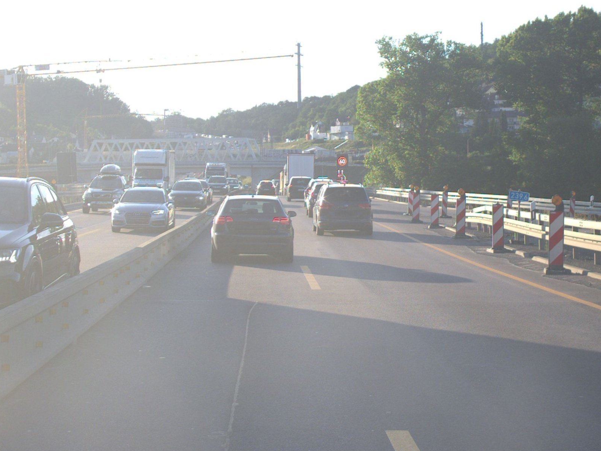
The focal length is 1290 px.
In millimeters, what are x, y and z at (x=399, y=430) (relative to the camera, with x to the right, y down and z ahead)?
(643, 1325, 8442)

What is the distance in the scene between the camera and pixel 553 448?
7.97 metres

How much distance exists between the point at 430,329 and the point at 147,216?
1089 inches

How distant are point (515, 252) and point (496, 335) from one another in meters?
17.7

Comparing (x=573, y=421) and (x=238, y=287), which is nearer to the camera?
(x=573, y=421)

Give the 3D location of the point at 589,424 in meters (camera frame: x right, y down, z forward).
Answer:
(1.97, 1.34, 8.83)

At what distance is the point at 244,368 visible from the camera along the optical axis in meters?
11.4

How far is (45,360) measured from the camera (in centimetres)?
1084

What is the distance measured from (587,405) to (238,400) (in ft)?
8.54

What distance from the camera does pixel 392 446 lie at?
8026 mm

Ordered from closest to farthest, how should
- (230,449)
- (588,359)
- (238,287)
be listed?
1. (230,449)
2. (588,359)
3. (238,287)

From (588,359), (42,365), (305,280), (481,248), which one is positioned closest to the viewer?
(42,365)

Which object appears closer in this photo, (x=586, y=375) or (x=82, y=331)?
(x=586, y=375)

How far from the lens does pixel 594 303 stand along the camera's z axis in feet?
59.9

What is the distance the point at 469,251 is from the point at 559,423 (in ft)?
75.8

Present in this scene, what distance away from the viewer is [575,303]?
1828 cm

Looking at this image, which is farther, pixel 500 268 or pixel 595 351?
pixel 500 268

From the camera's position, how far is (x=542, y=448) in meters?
8.06

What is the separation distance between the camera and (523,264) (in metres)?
27.5

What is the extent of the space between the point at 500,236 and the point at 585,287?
17.8m

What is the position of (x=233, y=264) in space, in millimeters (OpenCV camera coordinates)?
(-1363, 785, 26320)

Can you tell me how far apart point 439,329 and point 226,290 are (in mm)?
5996

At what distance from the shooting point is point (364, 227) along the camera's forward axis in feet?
131
